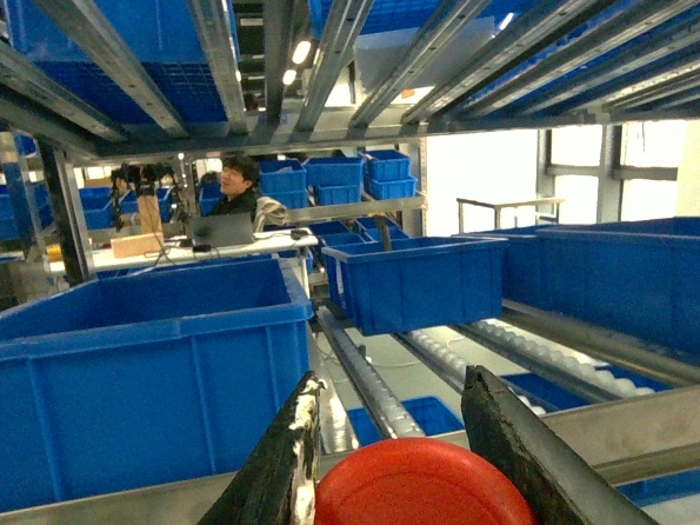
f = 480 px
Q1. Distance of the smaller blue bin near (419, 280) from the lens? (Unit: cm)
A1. 99.2

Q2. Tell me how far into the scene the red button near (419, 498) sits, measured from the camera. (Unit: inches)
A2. 2.6

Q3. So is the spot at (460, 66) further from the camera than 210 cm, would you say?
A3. No

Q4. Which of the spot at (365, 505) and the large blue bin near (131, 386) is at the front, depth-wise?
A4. spot at (365, 505)

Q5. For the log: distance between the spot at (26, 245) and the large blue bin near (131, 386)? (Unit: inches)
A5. 28.6

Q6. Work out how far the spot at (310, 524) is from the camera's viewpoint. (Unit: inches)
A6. 2.7

